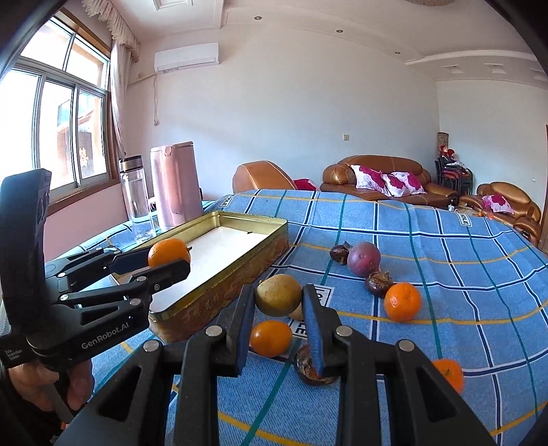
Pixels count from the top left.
[request] Can you tell me which is farther away, the spot at pixel x=159, y=215 or the spot at pixel x=175, y=245? Reply in plain English.
[reply] Out of the spot at pixel x=159, y=215 and the spot at pixel x=175, y=245, the one further from the camera is the spot at pixel x=159, y=215.
[request] Going by depth from the camera, is the spot at pixel x=374, y=182 the nearer one relative to the spot at pixel x=124, y=299?
[reply] No.
[request] How far off is the spot at pixel x=245, y=120 from the spot at pixel x=159, y=215, in cm? No need to be exact. Reply in plain English.
[reply] From the spot at pixel x=159, y=215 to the spot at pixel x=245, y=120 it is 223 centimeters.
[request] For this image, is the camera closer to the spot at pixel x=245, y=120 or not, when compared with the spot at pixel x=400, y=159?
[reply] Yes.
[request] From where this photo was taken, how far away is the spot at pixel x=321, y=232, in cm? No need to be exact. Reply in plain English.
[reply] Seen from the camera, the spot at pixel x=321, y=232 lies at a depth of 43 centimeters.
